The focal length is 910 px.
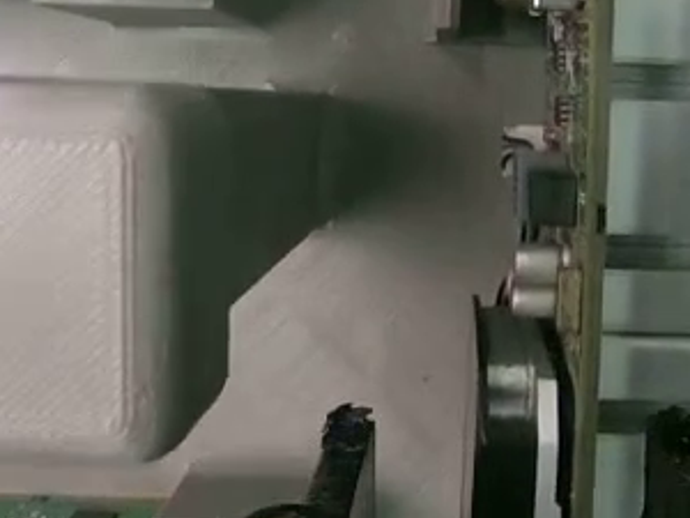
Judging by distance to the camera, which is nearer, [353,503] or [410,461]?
[353,503]

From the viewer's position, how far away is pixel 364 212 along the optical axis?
0.677ft

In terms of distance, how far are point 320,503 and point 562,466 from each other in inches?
1.43

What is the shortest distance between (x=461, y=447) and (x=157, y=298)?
0.514 feet

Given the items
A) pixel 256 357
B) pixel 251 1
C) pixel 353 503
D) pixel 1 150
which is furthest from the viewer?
pixel 256 357

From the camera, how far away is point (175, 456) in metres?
0.222

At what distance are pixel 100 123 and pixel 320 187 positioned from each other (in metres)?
0.140

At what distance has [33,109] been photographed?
0.066 metres

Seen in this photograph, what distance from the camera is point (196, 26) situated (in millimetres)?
200

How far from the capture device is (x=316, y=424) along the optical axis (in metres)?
0.217

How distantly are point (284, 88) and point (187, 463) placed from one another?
90 millimetres

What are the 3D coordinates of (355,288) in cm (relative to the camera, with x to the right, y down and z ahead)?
(0.3, 0.6, 21.0)

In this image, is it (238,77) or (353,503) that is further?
(238,77)

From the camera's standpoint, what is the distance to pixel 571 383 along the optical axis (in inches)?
5.20

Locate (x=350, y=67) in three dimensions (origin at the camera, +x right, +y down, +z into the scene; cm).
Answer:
(0.1, -4.3, 20.1)

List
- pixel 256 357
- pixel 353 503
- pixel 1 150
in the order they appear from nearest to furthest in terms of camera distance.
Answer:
pixel 1 150, pixel 353 503, pixel 256 357

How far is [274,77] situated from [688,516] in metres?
0.129

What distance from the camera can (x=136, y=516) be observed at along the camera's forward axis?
0.212 metres

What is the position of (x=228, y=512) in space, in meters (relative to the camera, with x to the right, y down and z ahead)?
(-0.024, 0.053, 0.202)

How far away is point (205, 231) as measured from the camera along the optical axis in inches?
2.97

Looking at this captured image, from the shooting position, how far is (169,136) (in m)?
0.068

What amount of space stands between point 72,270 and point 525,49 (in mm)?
149

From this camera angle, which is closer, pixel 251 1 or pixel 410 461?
pixel 251 1
